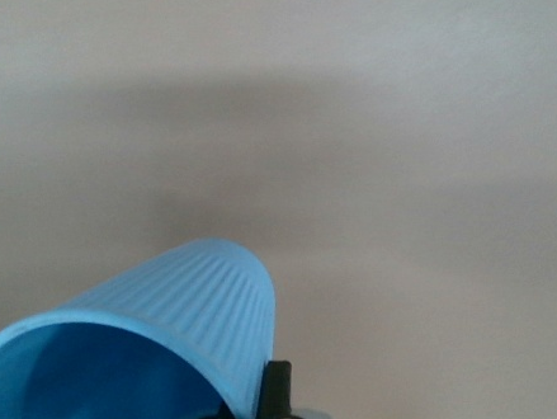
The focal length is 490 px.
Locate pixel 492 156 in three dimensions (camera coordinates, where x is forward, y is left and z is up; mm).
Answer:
(352, -156, 38)

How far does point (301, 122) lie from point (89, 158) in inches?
6.55

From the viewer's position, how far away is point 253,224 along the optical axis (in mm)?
385

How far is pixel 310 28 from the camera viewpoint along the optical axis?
1.117 ft

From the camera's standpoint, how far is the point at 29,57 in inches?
14.41

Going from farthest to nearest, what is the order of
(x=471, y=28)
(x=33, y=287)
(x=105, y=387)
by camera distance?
(x=33, y=287) > (x=471, y=28) > (x=105, y=387)

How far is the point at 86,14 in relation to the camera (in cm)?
35.3

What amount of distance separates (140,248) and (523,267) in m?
0.303

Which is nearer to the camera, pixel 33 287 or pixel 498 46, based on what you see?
pixel 498 46

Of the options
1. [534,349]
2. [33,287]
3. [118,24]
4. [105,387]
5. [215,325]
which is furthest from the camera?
[33,287]

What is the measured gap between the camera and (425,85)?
13.50 inches

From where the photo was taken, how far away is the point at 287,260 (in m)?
0.391

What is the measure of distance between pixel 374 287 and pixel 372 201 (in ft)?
0.235

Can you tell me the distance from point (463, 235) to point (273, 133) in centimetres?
16.4

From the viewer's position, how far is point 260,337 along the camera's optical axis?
6.52 inches

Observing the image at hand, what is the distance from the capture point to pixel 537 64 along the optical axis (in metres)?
0.332

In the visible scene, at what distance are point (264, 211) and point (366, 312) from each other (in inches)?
4.61

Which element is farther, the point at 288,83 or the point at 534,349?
the point at 534,349

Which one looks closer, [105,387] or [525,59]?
[105,387]

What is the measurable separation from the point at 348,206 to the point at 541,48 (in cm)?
17.2

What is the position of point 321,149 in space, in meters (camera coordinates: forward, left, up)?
(0.363, -0.032, 0.045)

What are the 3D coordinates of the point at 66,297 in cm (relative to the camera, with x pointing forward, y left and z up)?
(42.0, 17.9, -7.5)

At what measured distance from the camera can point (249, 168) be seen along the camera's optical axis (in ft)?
1.224
